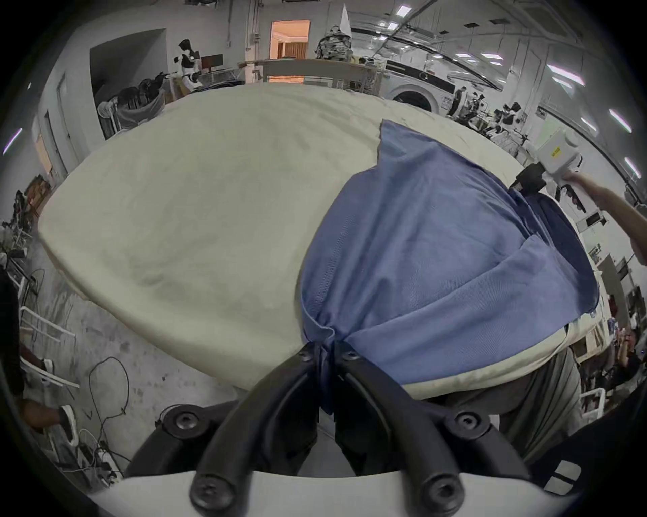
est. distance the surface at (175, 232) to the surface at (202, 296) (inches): 2.6
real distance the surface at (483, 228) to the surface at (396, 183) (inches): 5.8
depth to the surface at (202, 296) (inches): 4.5
